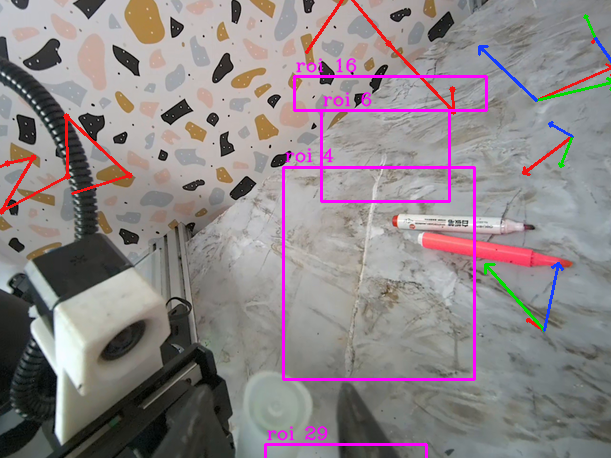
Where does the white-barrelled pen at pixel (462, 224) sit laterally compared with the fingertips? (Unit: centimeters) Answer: 19.6 centimeters to the right.
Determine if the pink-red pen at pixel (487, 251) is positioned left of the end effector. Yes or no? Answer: No.
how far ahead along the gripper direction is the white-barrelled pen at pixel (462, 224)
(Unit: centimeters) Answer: 22.6 centimeters.
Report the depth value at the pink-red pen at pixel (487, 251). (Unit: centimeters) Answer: 30.1 centimeters.
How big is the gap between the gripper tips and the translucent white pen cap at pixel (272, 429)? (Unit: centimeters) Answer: 2.7 centimeters.
